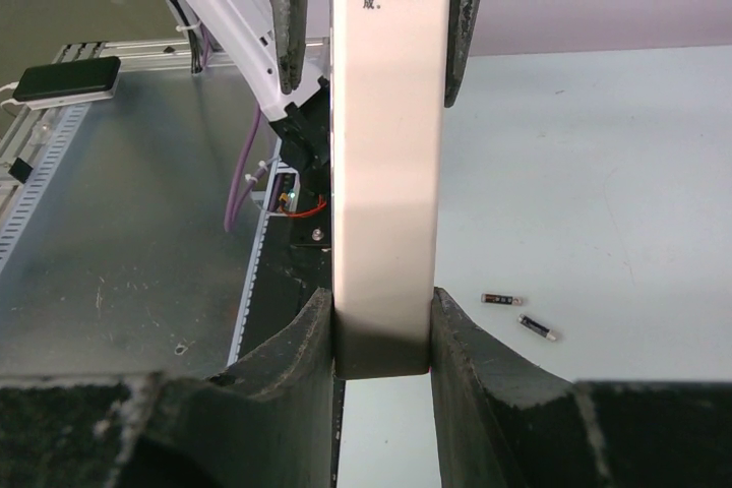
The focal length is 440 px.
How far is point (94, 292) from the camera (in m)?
0.53
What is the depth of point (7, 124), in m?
0.80
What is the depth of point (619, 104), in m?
0.61
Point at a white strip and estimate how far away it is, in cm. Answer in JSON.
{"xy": [387, 31], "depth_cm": 10.4}
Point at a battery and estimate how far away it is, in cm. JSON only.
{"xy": [489, 299], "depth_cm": 47.9}
